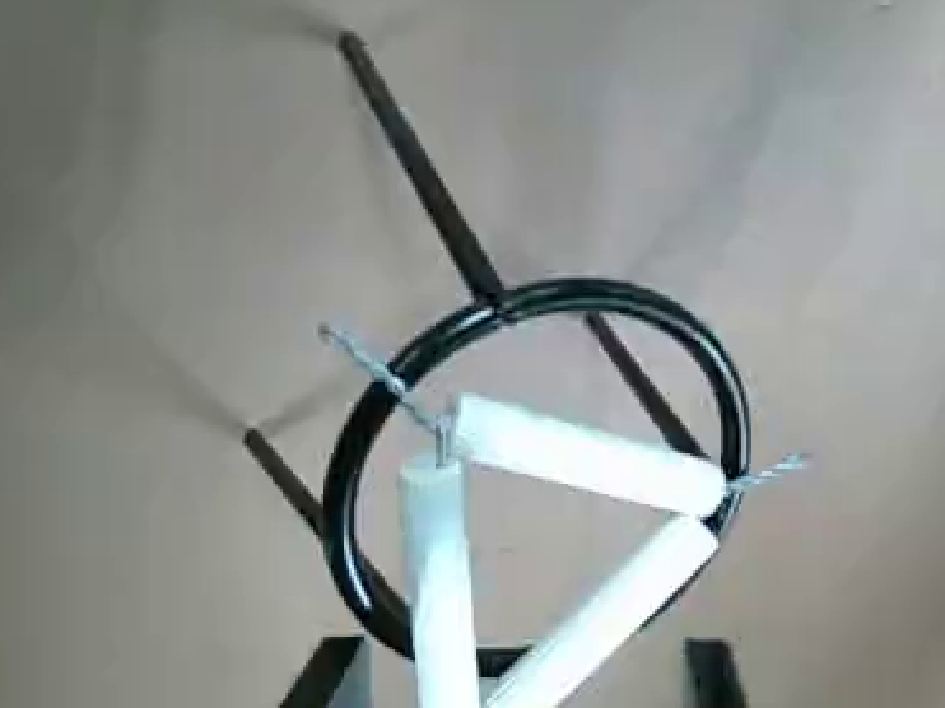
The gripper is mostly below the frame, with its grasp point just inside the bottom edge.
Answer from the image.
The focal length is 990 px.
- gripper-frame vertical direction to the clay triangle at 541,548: down
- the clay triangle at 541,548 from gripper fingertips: 0.19 m
